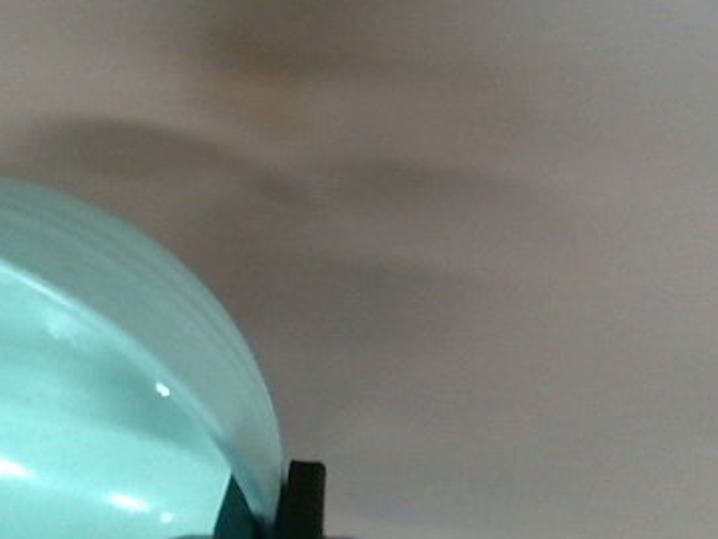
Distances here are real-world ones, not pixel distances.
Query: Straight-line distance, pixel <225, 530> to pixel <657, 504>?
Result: 18.5 cm
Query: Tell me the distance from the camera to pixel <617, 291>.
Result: 23.1 cm
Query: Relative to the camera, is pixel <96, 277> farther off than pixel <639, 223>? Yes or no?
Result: no
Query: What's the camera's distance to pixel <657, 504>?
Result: 26.7 cm
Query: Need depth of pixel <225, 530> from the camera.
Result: 13.3 cm
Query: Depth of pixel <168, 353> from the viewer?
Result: 12.3 cm
